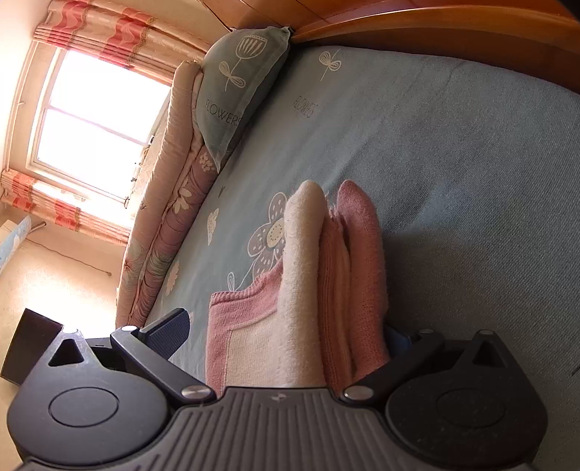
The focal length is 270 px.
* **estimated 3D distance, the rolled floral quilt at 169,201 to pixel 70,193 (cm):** 220.6
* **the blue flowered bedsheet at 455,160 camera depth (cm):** 18.0
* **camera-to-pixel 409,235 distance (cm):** 19.9
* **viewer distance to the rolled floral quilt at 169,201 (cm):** 98.5
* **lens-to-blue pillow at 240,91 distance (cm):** 65.0
